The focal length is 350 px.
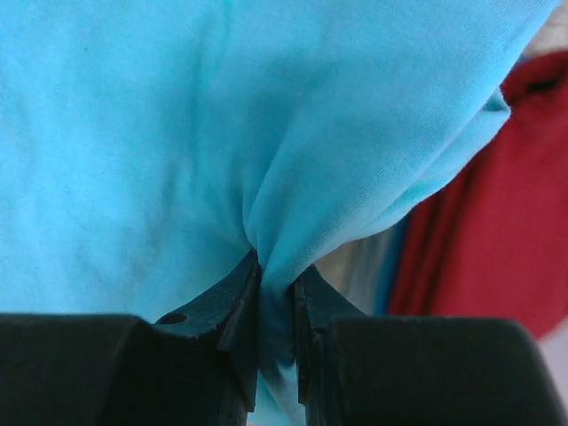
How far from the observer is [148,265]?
0.147 metres

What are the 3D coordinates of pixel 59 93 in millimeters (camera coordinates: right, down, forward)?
(-84, -43, 125)

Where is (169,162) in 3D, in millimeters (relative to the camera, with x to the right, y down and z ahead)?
(-49, -20, 141)

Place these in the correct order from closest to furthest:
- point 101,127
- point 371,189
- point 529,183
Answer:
point 371,189 < point 101,127 < point 529,183

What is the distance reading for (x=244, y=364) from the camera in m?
0.083

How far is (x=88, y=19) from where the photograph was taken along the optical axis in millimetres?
121

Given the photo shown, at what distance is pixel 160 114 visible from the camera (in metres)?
0.135

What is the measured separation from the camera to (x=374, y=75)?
110mm

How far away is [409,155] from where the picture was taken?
106 millimetres

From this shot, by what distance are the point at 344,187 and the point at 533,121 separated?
0.120 meters

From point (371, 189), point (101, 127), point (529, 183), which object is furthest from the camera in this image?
point (529, 183)

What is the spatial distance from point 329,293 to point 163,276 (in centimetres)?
8.5

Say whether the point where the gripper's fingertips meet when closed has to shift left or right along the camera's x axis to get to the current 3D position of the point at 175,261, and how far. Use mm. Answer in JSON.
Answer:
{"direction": "left", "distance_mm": 44}

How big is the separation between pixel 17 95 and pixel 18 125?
0.034ft

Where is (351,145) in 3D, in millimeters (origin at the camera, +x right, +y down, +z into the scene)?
(19, -21, 111)

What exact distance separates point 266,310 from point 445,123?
0.259ft

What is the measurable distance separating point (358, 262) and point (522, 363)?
218mm

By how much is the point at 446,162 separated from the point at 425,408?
108mm

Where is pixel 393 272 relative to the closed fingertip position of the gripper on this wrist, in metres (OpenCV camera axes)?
(0.071, 0.020, 0.074)

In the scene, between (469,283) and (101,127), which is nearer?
(101,127)

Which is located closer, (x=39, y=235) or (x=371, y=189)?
(x=371, y=189)

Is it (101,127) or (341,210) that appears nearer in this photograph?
(341,210)

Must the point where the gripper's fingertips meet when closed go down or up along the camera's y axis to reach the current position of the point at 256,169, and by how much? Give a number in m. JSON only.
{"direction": "up", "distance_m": 0.034}

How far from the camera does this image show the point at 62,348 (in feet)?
0.105

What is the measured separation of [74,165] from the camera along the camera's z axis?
0.133m

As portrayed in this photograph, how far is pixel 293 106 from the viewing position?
126mm

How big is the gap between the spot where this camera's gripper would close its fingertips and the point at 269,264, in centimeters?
3.6
